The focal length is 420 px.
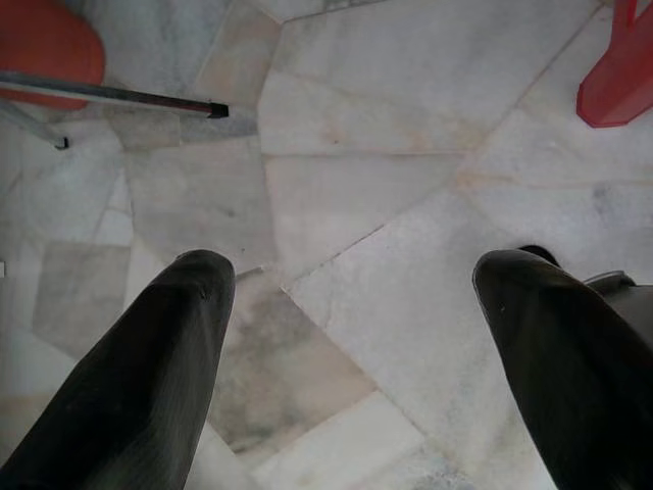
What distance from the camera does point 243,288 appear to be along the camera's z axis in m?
0.748

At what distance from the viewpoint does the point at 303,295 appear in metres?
0.709

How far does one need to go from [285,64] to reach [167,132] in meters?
0.274

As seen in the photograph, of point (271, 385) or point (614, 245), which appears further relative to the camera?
point (271, 385)

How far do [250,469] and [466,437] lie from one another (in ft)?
1.312

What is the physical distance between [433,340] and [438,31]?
1.572ft

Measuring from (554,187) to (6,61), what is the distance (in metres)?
0.914

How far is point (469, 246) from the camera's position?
0.622m

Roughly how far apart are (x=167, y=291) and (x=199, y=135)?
2.494 ft

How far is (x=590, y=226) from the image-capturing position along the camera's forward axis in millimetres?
572

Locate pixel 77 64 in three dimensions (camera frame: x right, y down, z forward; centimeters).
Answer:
(-49.4, -34.9, 79.6)

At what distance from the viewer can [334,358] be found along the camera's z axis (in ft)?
2.277

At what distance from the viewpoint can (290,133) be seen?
709mm

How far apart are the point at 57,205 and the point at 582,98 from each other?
1028 mm

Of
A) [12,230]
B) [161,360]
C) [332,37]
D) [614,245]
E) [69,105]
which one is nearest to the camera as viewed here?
[161,360]

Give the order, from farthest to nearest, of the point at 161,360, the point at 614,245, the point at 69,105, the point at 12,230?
the point at 12,230 > the point at 69,105 > the point at 614,245 > the point at 161,360

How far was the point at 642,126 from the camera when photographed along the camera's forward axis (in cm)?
54.8

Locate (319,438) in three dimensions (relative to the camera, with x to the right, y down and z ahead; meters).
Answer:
(-0.016, 0.340, 0.707)

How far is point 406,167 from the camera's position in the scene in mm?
649

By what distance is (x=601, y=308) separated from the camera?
0.067 meters

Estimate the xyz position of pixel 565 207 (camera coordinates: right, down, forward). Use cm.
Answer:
(34.0, -5.0, 58.1)

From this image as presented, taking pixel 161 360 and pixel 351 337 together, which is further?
pixel 351 337

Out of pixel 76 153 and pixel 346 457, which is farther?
pixel 76 153
